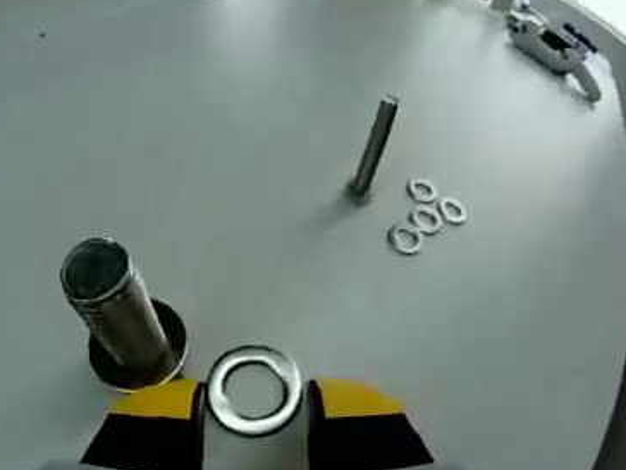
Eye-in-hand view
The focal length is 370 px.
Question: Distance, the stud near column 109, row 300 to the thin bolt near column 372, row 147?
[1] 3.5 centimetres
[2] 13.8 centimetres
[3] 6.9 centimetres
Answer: [2]

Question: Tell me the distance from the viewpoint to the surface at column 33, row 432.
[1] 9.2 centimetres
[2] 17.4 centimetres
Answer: [1]

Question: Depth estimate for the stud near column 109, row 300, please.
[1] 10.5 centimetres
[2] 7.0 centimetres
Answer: [2]

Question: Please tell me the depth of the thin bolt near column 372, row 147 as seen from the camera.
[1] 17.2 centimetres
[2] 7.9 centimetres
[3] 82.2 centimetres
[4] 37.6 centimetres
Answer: [1]

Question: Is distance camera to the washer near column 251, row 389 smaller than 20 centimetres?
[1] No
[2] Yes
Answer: [2]

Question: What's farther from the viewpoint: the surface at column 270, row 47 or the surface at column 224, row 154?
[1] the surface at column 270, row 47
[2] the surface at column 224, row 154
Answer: [1]

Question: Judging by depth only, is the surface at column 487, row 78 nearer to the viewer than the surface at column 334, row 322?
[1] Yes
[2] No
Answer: [2]

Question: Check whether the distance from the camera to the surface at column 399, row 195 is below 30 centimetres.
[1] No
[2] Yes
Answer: [2]

